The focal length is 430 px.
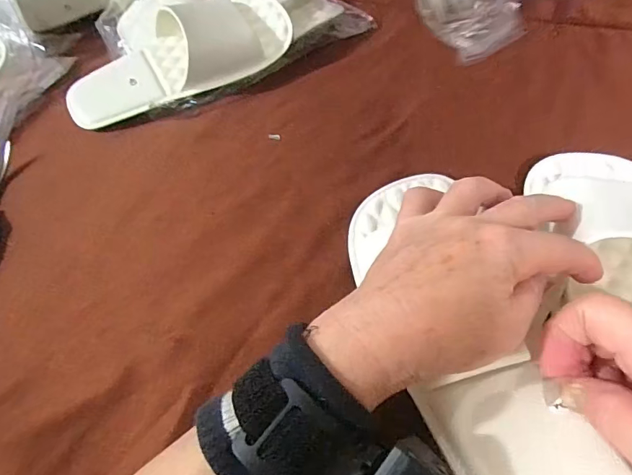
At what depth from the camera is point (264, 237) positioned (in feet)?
1.067

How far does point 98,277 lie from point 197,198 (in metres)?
0.097

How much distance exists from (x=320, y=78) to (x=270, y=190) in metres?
0.157

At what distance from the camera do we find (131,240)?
13.22 inches

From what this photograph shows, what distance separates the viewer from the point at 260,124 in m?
0.405

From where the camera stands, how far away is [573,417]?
0.684ft

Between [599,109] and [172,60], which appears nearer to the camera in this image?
[599,109]

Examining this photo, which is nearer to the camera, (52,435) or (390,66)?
(52,435)

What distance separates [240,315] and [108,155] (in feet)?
0.754

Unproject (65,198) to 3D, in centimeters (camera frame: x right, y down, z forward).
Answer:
(-21.2, -3.3, 36.6)

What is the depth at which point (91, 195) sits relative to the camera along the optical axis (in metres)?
0.370

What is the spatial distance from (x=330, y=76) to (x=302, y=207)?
6.97 inches

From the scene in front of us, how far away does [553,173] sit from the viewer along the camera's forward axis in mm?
317

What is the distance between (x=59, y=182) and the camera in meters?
0.381

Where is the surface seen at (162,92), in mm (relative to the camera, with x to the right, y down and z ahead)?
(-149, -141, 423)

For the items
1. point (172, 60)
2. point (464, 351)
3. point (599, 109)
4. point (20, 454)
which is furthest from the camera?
point (172, 60)

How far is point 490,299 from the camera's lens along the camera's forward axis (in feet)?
0.593

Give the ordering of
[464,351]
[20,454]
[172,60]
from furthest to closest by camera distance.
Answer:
1. [172,60]
2. [20,454]
3. [464,351]

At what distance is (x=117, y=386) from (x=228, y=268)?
3.96 inches

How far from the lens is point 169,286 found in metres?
0.303

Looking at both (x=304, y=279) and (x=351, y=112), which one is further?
(x=351, y=112)

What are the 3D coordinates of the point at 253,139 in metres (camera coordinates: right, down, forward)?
(-0.057, -0.089, 0.395)

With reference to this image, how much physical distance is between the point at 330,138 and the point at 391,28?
0.197 metres
